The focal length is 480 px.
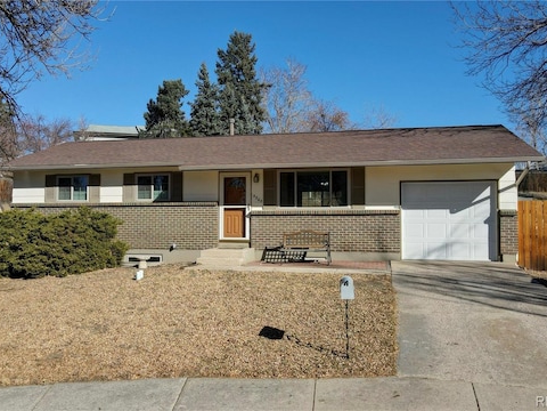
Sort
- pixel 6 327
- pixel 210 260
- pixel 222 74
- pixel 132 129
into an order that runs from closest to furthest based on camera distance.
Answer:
1. pixel 6 327
2. pixel 210 260
3. pixel 222 74
4. pixel 132 129

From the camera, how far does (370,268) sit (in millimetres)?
11675

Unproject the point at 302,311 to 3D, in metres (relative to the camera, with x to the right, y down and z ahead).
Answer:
(0.45, 1.63, 7.50)

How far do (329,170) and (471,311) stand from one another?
7329 millimetres

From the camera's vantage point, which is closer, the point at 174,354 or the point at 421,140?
the point at 174,354

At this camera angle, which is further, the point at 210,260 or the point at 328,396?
the point at 210,260

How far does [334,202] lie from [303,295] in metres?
6.18

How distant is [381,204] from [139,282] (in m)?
7.22

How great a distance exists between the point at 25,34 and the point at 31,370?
17.0 ft

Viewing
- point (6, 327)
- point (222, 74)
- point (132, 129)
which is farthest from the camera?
point (132, 129)

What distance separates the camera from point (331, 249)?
13.7 metres

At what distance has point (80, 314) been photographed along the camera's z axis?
7.68 meters

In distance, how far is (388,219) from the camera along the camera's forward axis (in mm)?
13414

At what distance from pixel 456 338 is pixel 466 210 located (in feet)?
25.2

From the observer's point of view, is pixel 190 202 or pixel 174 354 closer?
pixel 174 354

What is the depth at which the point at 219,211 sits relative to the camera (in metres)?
15.0

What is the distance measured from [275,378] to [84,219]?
30.5 feet

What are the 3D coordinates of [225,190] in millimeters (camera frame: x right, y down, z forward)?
(-1540, -488, 15185)

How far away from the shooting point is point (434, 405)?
4.43 metres

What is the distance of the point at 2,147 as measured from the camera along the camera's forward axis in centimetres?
969

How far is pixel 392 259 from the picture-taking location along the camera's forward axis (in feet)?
44.0

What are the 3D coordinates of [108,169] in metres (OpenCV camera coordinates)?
(-5.53, -1.21, 15.87)

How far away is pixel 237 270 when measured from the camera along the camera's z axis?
447 inches
